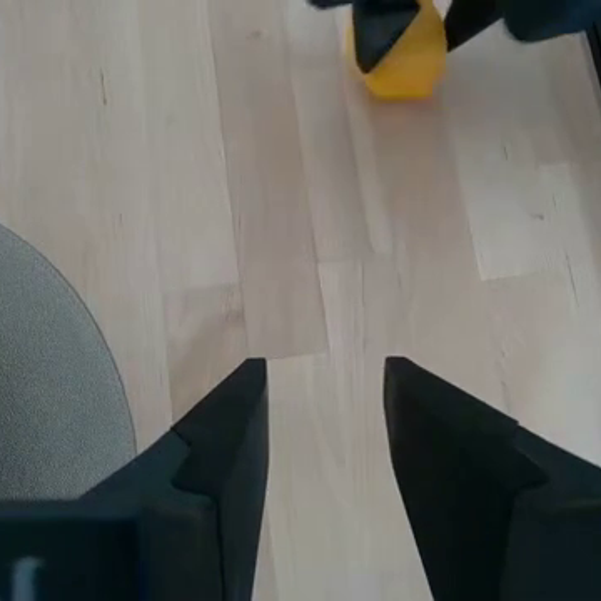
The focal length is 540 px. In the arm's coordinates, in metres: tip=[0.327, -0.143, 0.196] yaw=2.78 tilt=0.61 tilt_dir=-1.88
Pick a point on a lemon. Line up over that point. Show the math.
Lemon: at (401, 62)
Where the gripper would land: (301, 421)
Gap right in the image ≈ 0.059 m
Gap up in the image ≈ 0.199 m
Image right, in the arm's axes = (cos(yaw), sin(yaw)) = (cos(2.78), sin(2.78)) = (-0.935, 0.354)
Image up, in the arm's axes = (-sin(yaw), cos(yaw)) = (-0.354, -0.935)
Move = gap right · image right + gap up · image up = 0.059 · (-0.935, 0.354) + 0.199 · (-0.354, -0.935) = (-0.126, -0.165) m
Goal = tip + move = (0.327, -0.143) + (-0.126, -0.165) = (0.201, -0.308) m
Distance to move = √((-0.126)² + (-0.165)²) = 0.208 m
Lined up before the move (within 0.02 m)? 0.208 ≥ 0.02, so no
